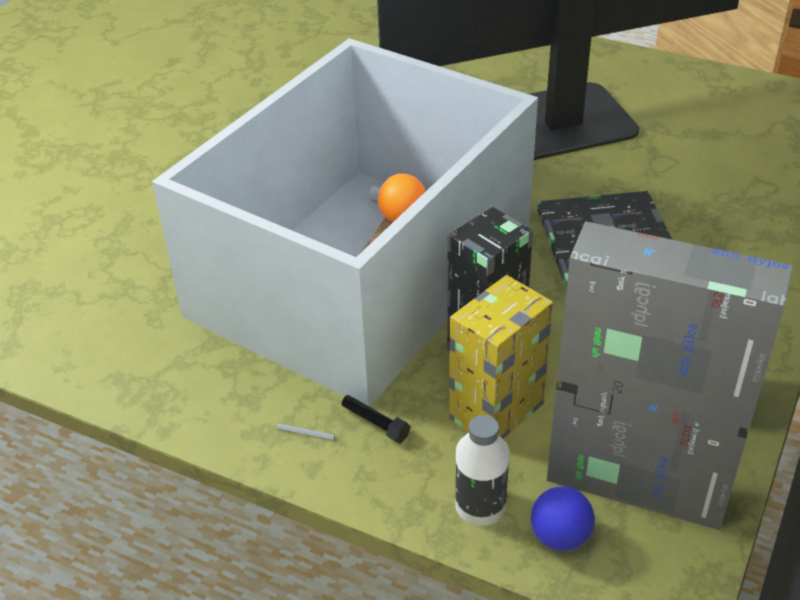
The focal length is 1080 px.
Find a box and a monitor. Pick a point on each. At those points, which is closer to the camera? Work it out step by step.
Box: pixel (661, 369), depth ≈ 104.0 cm
Monitor: pixel (536, 27), depth ≈ 161.3 cm
Compare the depths: 104.0 < 161.3
Answer: box
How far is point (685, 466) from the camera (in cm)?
111.3
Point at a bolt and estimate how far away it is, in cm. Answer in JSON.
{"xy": [378, 419], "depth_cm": 126.3}
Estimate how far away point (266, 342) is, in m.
1.346
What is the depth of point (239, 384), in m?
1.336
